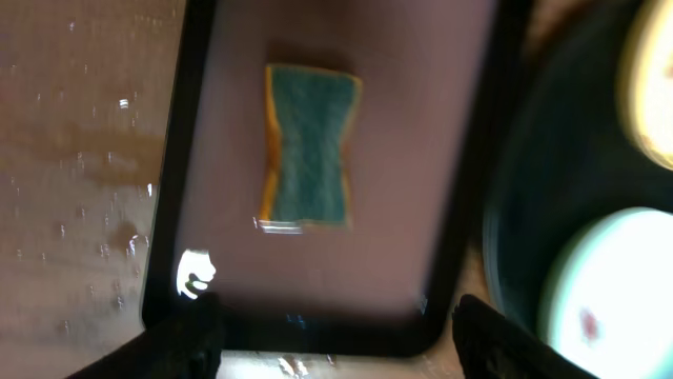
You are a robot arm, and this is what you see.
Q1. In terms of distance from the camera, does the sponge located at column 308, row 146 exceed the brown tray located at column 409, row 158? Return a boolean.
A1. false

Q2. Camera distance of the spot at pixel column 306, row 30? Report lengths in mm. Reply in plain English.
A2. Along the camera's viewing axis, the spot at pixel column 306, row 30 is 206 mm out.

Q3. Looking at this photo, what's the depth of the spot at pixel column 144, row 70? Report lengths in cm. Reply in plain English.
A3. The depth of the spot at pixel column 144, row 70 is 19.2 cm.

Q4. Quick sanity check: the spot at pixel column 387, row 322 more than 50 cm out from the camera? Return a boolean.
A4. false

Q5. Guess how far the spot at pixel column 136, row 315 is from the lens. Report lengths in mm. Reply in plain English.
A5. The spot at pixel column 136, row 315 has a depth from the camera of 216 mm.

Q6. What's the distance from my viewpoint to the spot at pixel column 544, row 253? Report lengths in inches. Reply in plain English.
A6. The range from the camera to the spot at pixel column 544, row 253 is 11.0 in.

